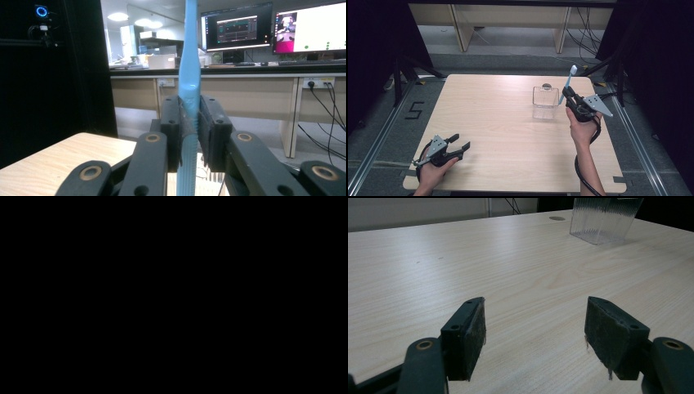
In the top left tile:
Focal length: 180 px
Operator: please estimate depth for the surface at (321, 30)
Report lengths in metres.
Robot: roughly 1.32 m
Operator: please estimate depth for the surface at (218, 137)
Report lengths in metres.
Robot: roughly 0.08 m
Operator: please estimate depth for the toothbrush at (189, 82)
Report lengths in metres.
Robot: roughly 0.10 m
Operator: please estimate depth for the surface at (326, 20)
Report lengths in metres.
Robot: roughly 1.29 m
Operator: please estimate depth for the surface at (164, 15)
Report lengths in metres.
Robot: roughly 3.58 m
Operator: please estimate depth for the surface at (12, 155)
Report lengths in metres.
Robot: roughly 1.06 m
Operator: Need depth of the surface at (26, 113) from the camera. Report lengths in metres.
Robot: roughly 1.11 m
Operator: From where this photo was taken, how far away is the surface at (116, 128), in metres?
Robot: roughly 1.45 m
